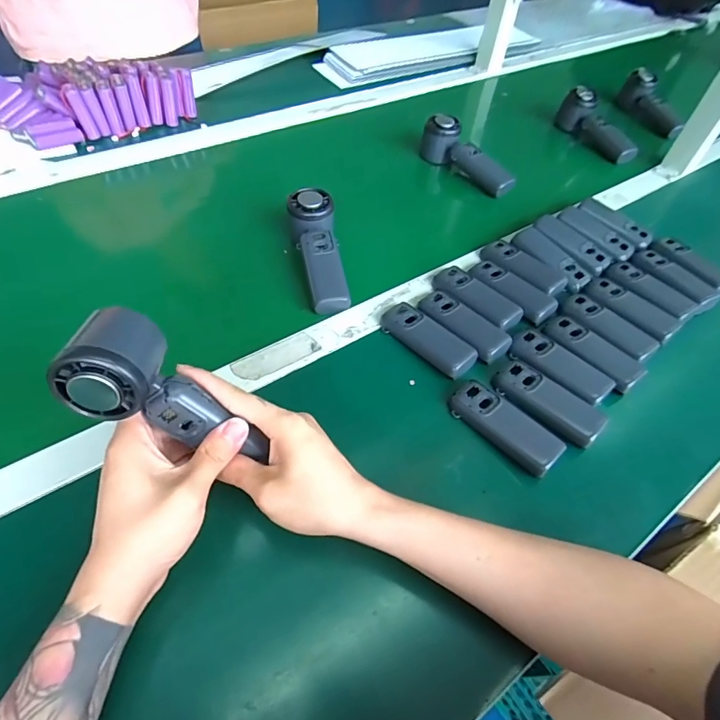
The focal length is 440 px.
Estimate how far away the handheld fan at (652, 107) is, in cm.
81.2
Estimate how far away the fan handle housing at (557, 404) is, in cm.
42.6
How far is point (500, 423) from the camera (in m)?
0.398
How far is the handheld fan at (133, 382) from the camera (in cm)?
30.4
